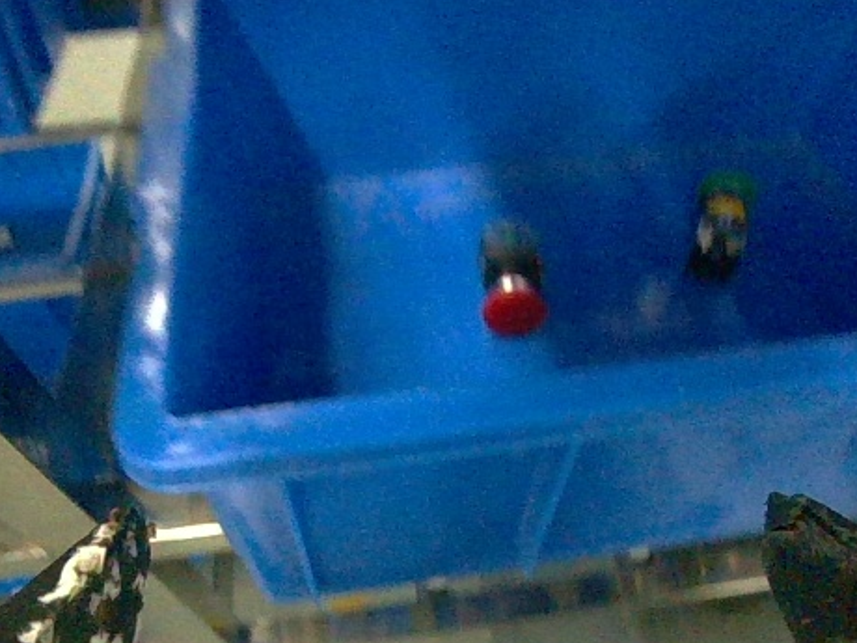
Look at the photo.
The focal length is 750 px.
### Quick one: is the red-capped button at 511,295 under 0.7 inches wide?
(a) No (b) Yes
a

### Which of the red-capped button at 511,295 and the large blue tote at 345,457 is at the front, depth-wise?
(a) the large blue tote (b) the red-capped button
a

### Tell me the distance from the viewpoint to the green-capped button at 720,218.
(a) 27.1 inches (b) 19.0 inches
b

